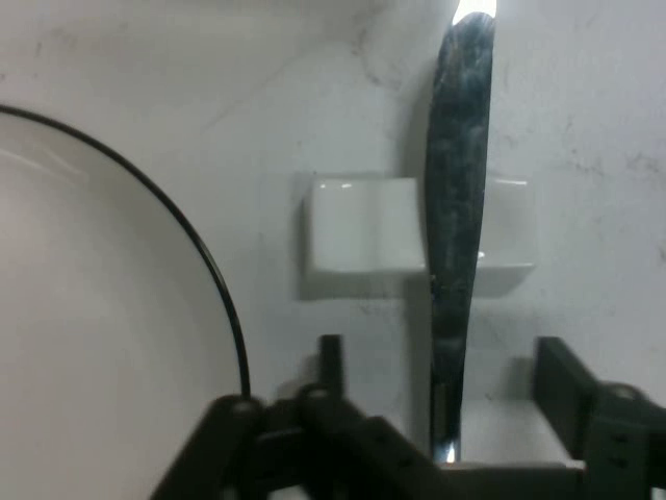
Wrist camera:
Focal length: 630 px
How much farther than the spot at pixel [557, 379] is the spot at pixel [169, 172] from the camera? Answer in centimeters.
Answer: 4.3
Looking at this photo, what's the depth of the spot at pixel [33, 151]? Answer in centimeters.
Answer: 19.7
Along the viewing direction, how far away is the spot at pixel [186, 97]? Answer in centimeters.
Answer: 21.2
